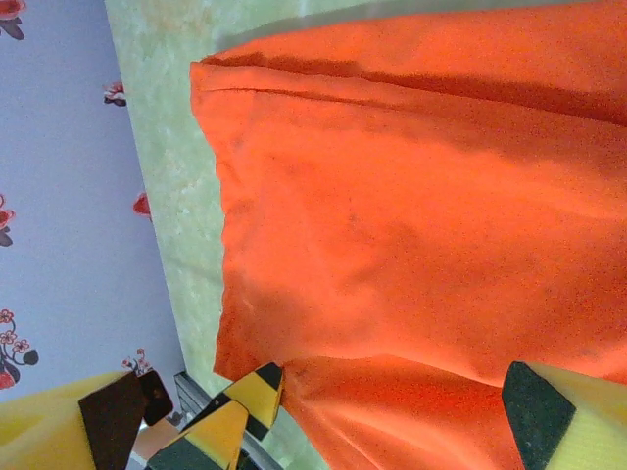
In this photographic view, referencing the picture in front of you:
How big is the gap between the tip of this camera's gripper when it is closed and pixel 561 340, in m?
0.109

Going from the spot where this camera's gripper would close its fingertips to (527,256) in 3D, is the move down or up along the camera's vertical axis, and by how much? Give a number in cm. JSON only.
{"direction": "up", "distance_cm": 2.8}

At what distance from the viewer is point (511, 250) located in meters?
0.162

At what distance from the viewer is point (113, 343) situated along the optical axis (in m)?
0.624

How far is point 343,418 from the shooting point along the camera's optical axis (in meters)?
0.288

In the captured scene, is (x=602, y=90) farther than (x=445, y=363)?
No

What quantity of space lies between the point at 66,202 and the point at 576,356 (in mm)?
629

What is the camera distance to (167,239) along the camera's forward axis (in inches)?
21.46

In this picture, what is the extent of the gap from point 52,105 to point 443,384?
603 millimetres

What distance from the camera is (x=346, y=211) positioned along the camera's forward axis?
228mm

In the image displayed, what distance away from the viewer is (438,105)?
6.65 inches

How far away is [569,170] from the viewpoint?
5.28 inches

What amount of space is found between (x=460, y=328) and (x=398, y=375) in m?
0.082

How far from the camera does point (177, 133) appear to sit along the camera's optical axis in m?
0.424

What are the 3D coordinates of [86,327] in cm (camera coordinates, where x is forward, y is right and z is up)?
(59.5, -36.1, -14.5)

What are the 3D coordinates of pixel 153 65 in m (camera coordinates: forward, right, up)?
(0.429, -0.185, 0.193)

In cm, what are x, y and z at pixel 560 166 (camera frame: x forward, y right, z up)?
(13.6, 8.8, 2.5)

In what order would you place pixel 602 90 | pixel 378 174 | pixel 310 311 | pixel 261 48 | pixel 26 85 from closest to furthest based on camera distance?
pixel 602 90, pixel 378 174, pixel 261 48, pixel 310 311, pixel 26 85

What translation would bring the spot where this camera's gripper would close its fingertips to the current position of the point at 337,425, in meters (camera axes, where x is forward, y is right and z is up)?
(0.206, 0.015, -0.113)

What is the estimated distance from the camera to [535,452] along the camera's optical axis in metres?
0.082

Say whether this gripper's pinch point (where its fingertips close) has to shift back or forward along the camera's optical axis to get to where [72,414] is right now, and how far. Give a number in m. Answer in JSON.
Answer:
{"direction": "back", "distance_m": 0.023}

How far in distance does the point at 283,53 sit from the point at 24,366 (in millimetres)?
593

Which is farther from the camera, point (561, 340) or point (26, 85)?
point (26, 85)

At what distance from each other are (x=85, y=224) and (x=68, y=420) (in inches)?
23.39

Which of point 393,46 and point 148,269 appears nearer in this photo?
point 393,46

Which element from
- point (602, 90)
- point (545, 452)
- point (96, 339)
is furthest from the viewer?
point (96, 339)

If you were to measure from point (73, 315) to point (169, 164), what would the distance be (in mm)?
309
